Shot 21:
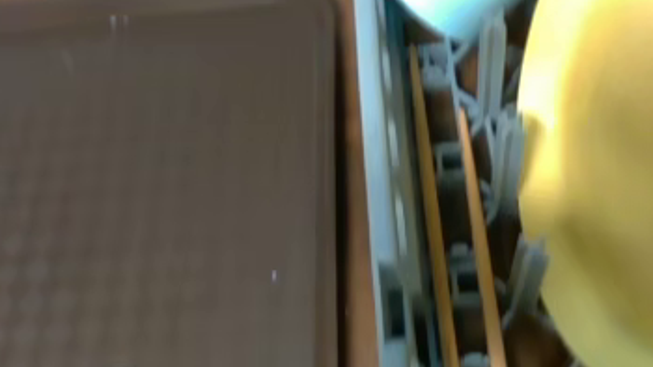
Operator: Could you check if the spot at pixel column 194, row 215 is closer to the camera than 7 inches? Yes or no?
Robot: no
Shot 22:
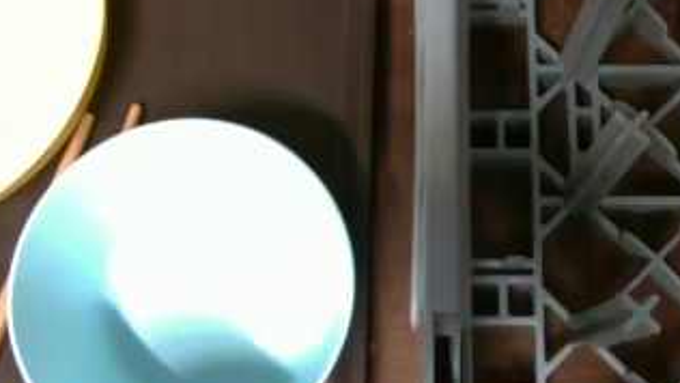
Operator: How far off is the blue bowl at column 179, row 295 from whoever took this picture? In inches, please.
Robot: 11.3 inches
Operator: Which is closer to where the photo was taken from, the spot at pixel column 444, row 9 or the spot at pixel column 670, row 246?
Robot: the spot at pixel column 444, row 9
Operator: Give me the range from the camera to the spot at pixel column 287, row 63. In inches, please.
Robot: 12.3 inches
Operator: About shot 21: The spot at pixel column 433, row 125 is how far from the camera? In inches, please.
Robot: 13.2 inches
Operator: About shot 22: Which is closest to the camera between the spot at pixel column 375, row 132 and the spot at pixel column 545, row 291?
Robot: the spot at pixel column 545, row 291
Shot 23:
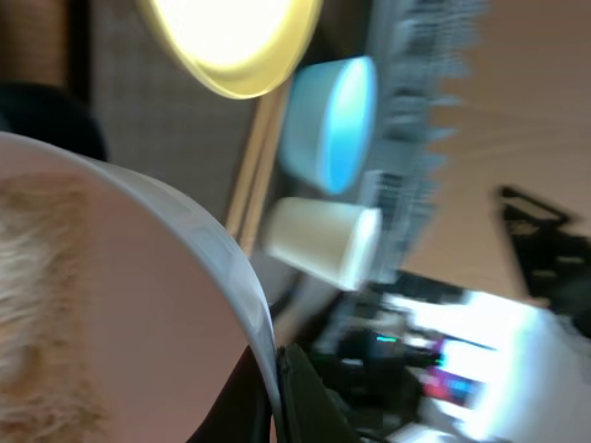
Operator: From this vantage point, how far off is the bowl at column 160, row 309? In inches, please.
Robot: 4.4 inches
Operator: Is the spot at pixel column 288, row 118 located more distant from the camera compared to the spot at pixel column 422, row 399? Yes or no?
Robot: no
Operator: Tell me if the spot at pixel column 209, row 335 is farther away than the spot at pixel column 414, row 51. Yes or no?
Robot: no
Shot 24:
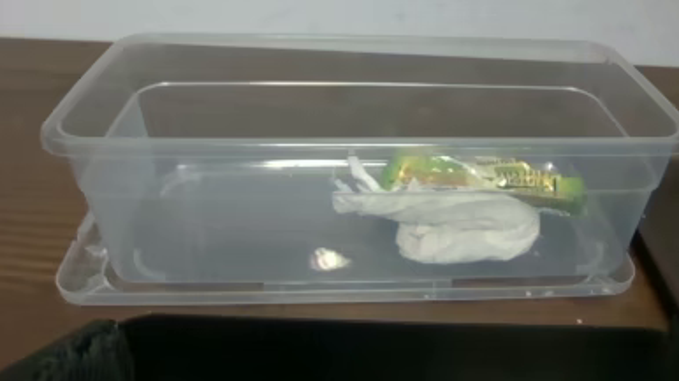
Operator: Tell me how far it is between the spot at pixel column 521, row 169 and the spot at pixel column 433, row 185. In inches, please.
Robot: 1.7 inches
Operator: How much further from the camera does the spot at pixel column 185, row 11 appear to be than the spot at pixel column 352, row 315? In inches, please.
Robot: 10.7 inches
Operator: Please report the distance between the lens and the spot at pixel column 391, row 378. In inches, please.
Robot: 10.6 inches
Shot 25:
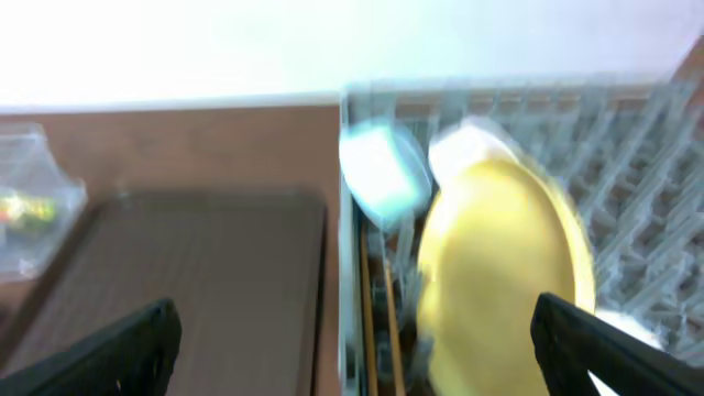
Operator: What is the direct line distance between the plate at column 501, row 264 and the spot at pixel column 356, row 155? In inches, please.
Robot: 6.4 inches
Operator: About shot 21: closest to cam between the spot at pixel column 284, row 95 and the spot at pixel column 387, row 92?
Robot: the spot at pixel column 387, row 92
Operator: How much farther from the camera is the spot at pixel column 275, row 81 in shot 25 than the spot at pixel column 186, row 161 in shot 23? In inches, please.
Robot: 13.7 inches
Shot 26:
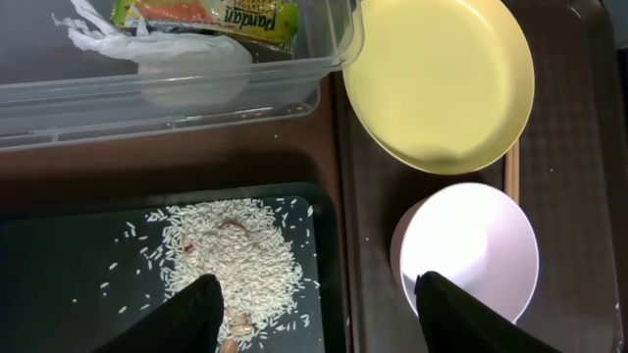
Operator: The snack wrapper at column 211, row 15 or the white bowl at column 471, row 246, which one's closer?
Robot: the snack wrapper
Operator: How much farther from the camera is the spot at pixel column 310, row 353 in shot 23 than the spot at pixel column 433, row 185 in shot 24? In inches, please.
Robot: 10.7 inches
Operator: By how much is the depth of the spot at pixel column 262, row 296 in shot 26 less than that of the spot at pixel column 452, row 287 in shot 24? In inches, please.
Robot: 2.8 inches
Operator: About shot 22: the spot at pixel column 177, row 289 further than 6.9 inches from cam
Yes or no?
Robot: yes
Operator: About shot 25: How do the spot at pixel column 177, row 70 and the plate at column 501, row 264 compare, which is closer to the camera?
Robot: the plate at column 501, row 264
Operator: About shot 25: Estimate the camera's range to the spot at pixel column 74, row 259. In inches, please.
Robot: 16.0 inches
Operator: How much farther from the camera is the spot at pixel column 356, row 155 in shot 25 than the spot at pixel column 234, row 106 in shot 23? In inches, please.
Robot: 3.0 inches
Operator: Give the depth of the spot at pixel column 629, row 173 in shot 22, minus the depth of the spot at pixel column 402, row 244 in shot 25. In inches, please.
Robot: -3.3 inches
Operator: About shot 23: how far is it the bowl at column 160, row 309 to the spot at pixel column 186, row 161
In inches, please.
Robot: 5.8 inches
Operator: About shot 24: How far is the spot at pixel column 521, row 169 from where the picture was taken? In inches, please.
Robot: 10.6 inches
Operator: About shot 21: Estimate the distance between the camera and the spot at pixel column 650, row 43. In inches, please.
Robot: 8.5 inches
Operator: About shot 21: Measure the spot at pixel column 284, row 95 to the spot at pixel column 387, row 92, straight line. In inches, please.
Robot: 5.0 inches
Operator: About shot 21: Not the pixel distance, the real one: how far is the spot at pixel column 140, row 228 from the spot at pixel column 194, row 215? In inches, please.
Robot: 1.2 inches
